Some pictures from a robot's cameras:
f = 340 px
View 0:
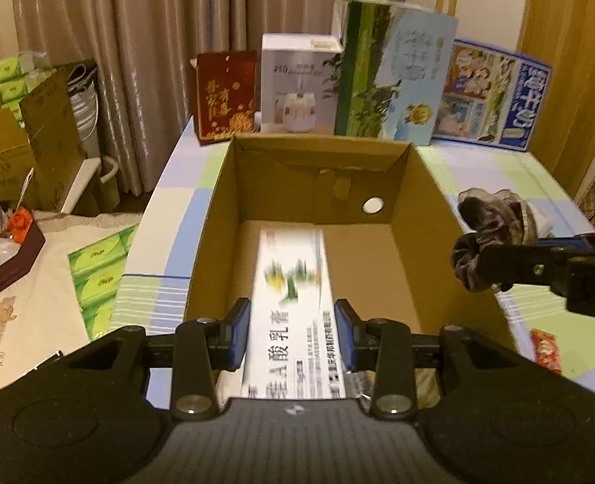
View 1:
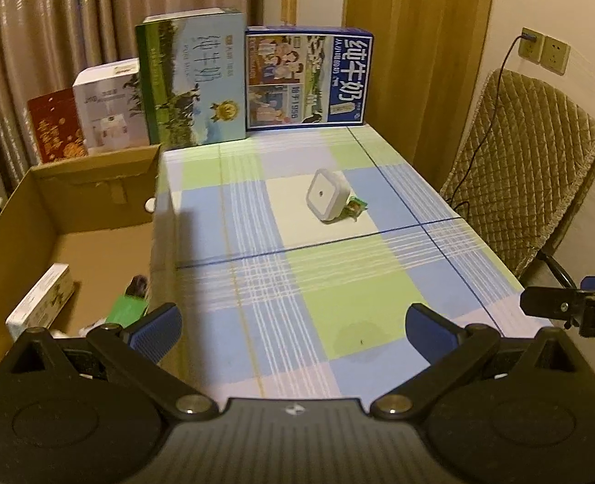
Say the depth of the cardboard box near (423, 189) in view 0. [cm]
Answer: 35.4
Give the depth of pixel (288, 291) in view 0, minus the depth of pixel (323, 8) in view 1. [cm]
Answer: -62.1
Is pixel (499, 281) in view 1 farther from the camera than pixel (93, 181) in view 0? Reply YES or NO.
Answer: NO
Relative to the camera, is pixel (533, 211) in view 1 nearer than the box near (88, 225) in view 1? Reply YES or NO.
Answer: NO
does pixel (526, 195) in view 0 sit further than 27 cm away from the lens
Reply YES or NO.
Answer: YES
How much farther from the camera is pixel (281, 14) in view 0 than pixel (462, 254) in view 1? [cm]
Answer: 73.1
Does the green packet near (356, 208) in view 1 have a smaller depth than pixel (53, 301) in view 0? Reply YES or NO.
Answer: YES
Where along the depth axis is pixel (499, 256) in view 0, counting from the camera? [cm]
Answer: 14.9
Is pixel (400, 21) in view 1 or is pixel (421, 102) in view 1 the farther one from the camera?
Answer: pixel (421, 102) in view 1
